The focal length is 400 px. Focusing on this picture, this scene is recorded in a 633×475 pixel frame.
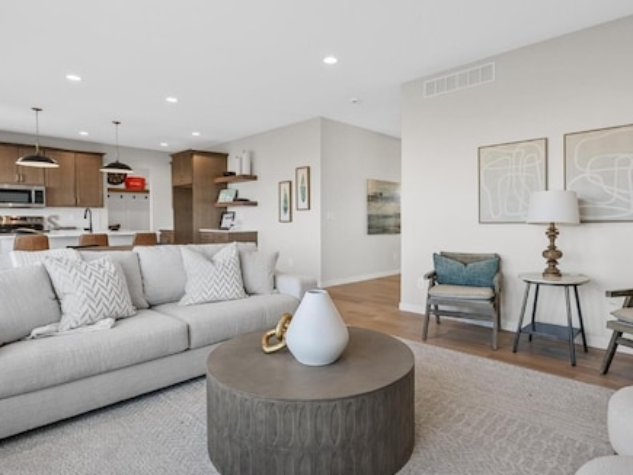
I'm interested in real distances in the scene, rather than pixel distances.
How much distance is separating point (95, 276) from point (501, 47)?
12.7 ft

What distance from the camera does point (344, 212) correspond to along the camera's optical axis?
6.65 metres

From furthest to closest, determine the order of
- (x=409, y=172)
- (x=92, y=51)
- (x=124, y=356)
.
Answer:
(x=409, y=172) → (x=92, y=51) → (x=124, y=356)

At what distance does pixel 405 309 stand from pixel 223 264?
2.42 m

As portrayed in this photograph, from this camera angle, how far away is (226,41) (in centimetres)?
355

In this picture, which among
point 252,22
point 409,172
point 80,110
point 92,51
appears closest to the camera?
point 252,22

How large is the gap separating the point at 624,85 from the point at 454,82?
1526 mm

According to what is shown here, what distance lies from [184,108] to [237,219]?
2.68m

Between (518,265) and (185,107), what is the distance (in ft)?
15.5

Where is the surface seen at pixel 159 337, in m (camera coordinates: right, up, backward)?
(-0.96, -0.61, -2.56)

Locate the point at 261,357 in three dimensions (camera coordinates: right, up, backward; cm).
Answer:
(-27, -59, -206)

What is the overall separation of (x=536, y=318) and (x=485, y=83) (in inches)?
91.8

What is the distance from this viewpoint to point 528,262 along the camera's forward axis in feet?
12.2

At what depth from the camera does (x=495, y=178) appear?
3.88 m

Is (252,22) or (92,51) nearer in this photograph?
(252,22)

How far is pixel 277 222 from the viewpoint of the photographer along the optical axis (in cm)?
704

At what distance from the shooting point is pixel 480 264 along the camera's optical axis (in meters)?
3.78

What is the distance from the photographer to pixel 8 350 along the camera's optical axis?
7.13ft

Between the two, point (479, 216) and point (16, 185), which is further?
point (16, 185)

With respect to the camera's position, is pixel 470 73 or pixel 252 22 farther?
pixel 470 73

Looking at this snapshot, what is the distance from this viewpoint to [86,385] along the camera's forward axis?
2.31 m

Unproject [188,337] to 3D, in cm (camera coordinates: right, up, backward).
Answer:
(-83, -64, -272)

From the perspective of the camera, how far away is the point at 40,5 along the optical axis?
9.60ft
